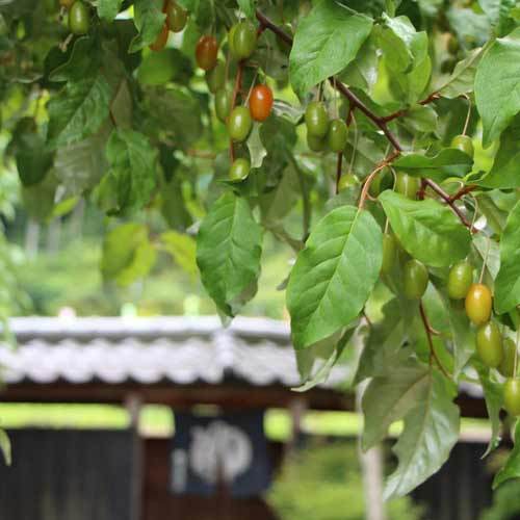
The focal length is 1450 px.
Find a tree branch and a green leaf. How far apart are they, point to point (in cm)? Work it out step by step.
Tree branch: pixel (337, 85), depth ≈ 64.3 cm
Green leaf: pixel (334, 275), depth ≈ 55.2 cm
Offset in the image plane ≈ 8.3 cm
Depth offset = 64.3 - 55.2 = 9.1 cm
Straight-line distance = √(offset in the image plane² + depth offset²) = √(8.3² + 9.1²) = 12.3 cm
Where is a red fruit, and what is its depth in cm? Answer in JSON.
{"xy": [261, 102], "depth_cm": 61.7}
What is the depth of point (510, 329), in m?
0.609
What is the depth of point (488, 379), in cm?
65.6
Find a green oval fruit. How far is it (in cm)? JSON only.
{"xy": [490, 344], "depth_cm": 59.0}
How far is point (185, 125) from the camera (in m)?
0.809
